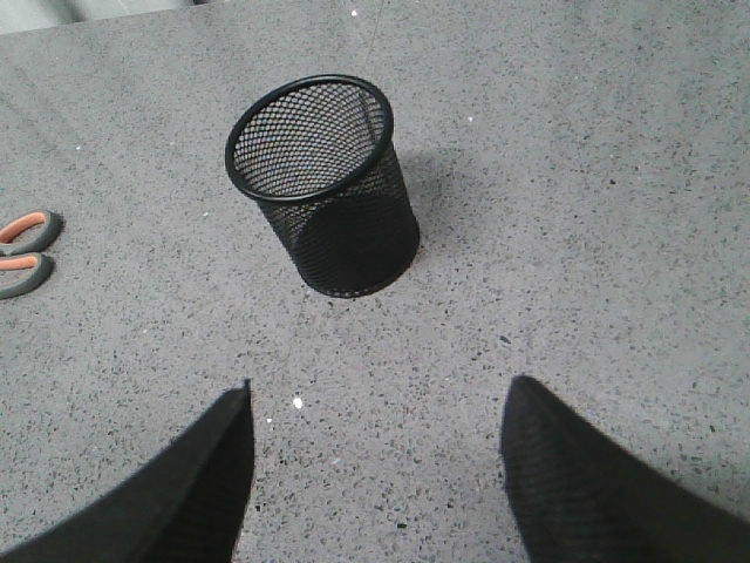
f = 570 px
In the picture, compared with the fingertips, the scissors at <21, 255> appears higher.
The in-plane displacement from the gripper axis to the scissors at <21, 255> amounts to 0.26 metres left and 0.07 metres down.
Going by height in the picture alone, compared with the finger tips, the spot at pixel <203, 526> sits lower.
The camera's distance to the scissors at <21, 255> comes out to 0.43 metres.
